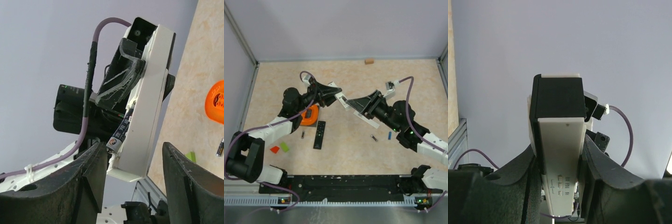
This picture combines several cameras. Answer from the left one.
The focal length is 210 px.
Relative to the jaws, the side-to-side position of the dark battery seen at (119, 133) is 0.4 in left.
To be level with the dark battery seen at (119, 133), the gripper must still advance 0.5 in.
